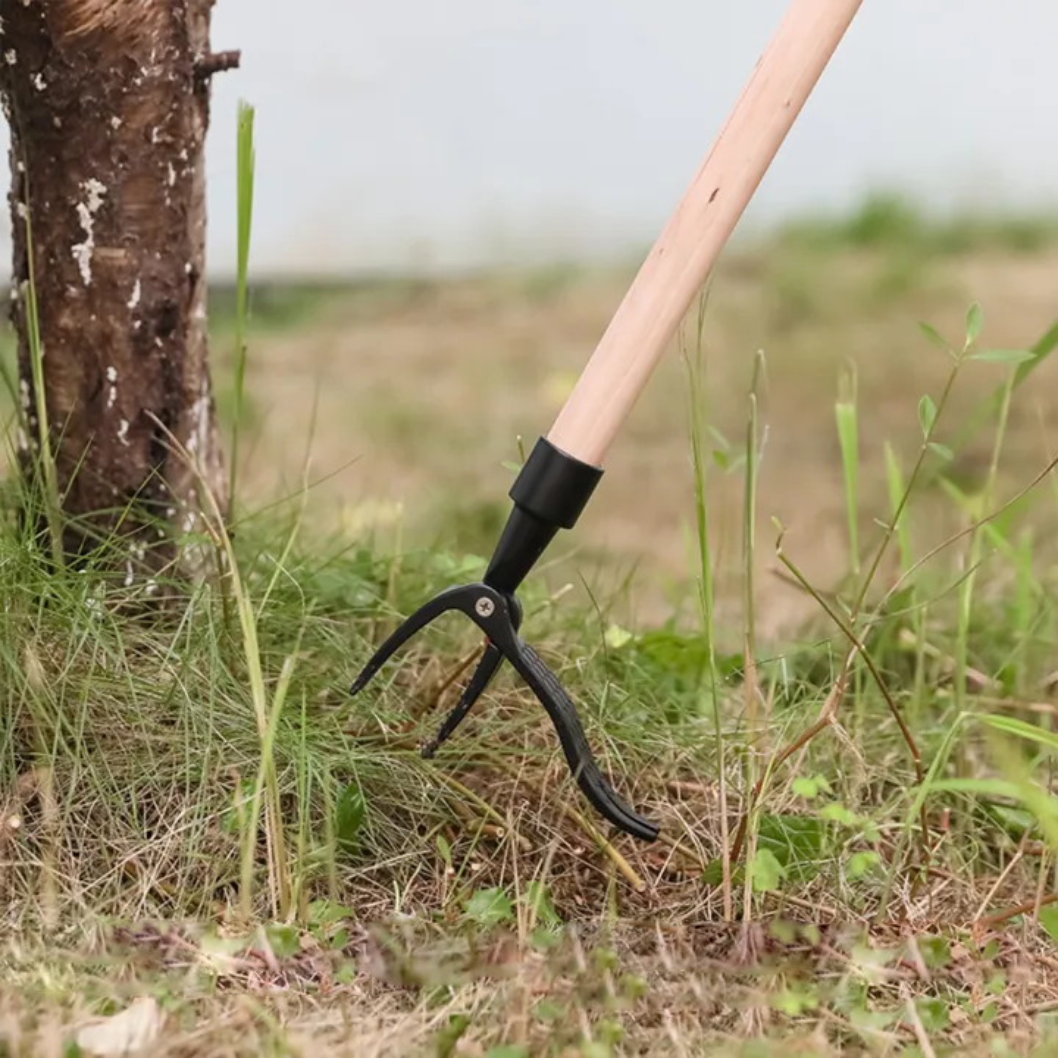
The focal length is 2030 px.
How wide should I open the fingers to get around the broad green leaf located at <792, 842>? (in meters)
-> 0.028 meters
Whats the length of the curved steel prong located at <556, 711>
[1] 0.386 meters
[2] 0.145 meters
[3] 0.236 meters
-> 2
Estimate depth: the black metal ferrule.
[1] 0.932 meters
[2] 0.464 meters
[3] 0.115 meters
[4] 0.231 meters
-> 1
